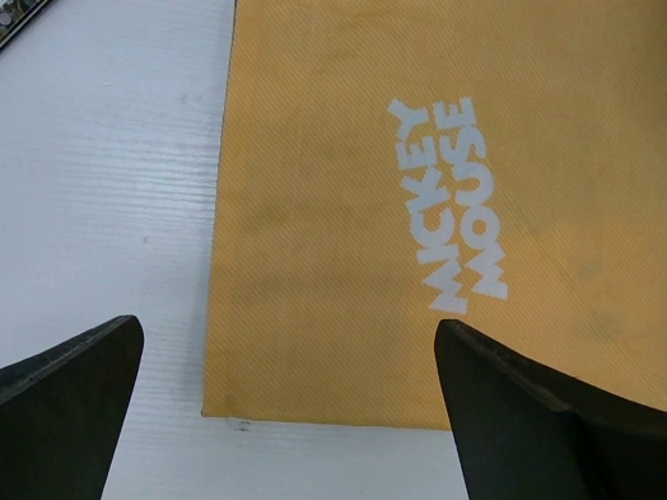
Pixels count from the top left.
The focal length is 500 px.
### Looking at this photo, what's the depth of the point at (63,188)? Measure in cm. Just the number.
26.1

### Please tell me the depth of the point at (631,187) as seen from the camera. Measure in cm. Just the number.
31.2

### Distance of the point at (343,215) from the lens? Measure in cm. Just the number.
28.3

